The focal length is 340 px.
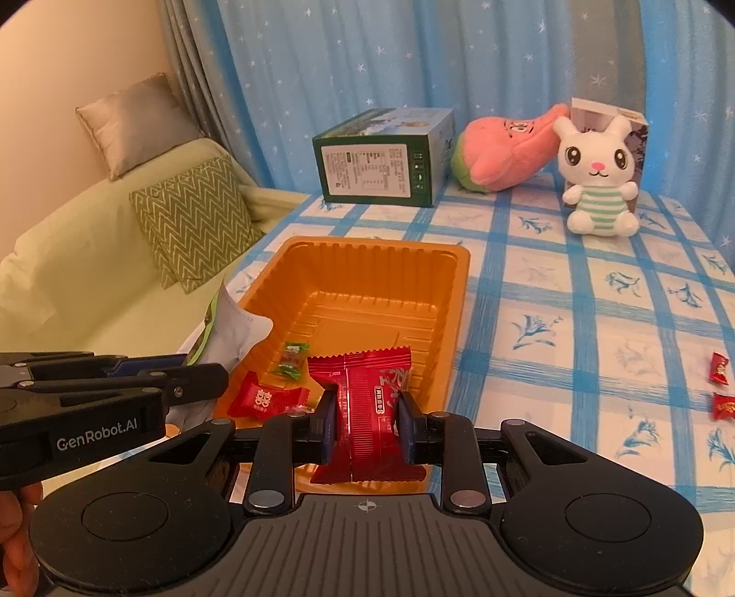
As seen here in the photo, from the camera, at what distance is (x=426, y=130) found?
48.1cm

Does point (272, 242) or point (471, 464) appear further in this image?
point (272, 242)

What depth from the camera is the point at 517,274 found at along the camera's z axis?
1.302 ft

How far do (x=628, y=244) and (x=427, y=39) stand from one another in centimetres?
67.7

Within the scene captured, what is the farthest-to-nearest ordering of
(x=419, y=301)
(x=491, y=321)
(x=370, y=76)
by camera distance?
1. (x=370, y=76)
2. (x=419, y=301)
3. (x=491, y=321)

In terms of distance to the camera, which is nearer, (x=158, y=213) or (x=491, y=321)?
(x=491, y=321)

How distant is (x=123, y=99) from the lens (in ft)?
2.96

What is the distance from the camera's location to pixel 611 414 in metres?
0.25

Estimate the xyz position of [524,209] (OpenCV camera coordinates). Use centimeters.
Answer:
(26.4, -18.0, 50.9)

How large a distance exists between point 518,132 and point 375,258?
37.0 centimetres

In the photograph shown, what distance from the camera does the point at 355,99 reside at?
2.818 feet

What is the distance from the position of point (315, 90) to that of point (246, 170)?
0.54 meters

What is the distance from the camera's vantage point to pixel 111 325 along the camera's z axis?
1.03 m

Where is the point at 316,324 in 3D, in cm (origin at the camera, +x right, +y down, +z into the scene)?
(-5.6, 0.7, 38.8)

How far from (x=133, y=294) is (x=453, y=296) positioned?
4.064 feet

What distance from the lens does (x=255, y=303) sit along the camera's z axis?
34.2 centimetres

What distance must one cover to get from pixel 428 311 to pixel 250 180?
1251 millimetres

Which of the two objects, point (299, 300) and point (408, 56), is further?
point (408, 56)

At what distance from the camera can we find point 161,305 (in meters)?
1.06

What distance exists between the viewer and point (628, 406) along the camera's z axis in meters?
0.25

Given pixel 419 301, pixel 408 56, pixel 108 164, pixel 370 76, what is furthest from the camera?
pixel 108 164

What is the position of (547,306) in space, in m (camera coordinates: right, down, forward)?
(0.207, -0.014, 0.354)

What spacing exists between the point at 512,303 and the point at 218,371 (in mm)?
315
